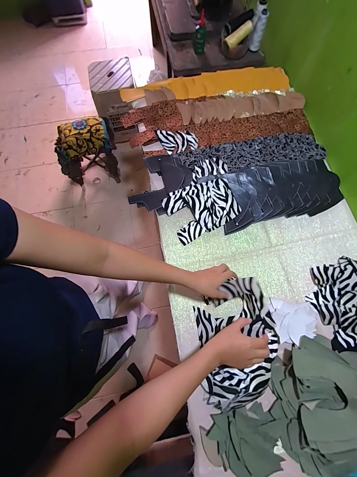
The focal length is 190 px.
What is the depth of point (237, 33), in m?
0.729
